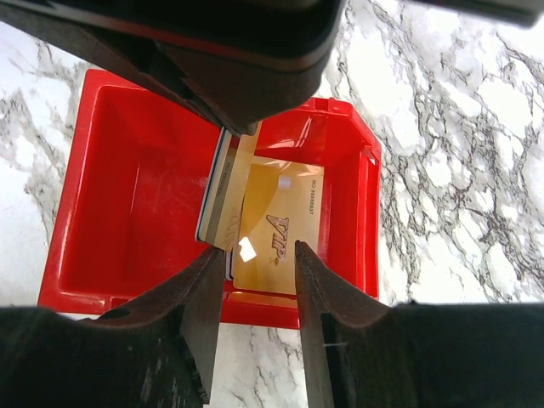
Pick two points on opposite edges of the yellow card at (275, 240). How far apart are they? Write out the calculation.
Physical span ~ 9.1 cm
Endpoints: (268, 292), (288, 161)
Span in pixels = sqrt((288 - 268)**2 + (292 - 161)**2) = 133 px
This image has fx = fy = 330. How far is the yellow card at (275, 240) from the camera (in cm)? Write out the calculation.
Distance from the camera = focal length * physical span / span in pixels = 330 * 9.1 / 133 = 22.6 cm
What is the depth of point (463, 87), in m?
0.291
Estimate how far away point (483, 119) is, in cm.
28.7
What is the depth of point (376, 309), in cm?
7.4
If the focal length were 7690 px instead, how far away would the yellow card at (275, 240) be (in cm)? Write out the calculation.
Distance from the camera = focal length * physical span / span in pixels = 7690 * 9.1 / 133 = 526.2 cm
